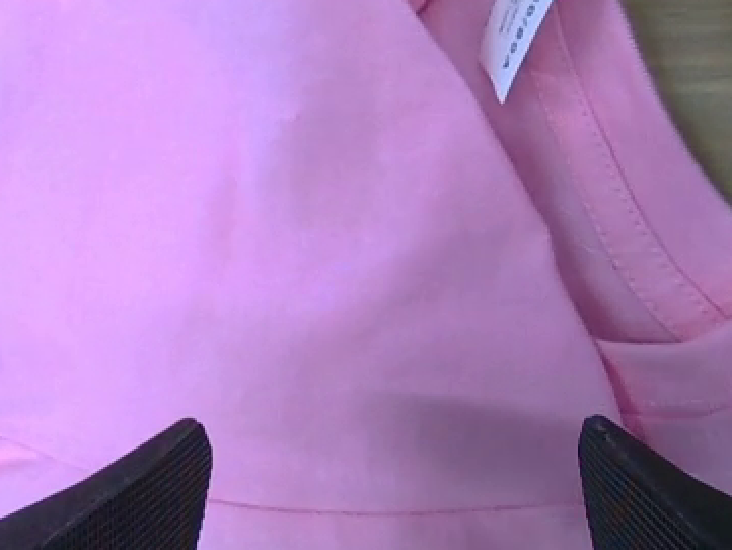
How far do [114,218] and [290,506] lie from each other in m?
0.09

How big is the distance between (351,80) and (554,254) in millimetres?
60

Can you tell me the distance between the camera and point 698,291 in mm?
159

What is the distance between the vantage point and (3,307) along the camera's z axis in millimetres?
245

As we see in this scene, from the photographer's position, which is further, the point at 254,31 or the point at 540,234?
the point at 254,31

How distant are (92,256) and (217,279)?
4.3 centimetres

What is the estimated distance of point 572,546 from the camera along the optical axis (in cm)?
15.9

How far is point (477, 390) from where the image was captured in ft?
0.54

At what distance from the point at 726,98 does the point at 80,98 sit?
16.6 centimetres

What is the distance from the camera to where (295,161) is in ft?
0.63

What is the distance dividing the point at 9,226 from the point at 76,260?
27 millimetres

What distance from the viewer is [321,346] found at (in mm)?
194

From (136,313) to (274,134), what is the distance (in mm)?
67

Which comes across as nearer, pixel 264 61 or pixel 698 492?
pixel 698 492

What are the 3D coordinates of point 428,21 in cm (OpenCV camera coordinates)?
(1.4, -5.6, 18.2)

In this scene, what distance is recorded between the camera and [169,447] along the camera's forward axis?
0.431 ft

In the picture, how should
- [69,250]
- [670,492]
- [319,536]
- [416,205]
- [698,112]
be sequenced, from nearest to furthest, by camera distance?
[670,492] < [698,112] < [416,205] < [319,536] < [69,250]

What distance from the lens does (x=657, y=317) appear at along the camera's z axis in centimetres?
16.5

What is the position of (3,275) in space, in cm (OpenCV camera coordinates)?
(-10.7, 0.0, 24.4)

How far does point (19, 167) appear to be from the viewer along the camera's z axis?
0.24 m

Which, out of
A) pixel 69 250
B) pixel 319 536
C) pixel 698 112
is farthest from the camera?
pixel 69 250

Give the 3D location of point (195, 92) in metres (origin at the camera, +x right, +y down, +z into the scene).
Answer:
(-0.042, -0.045, 0.206)
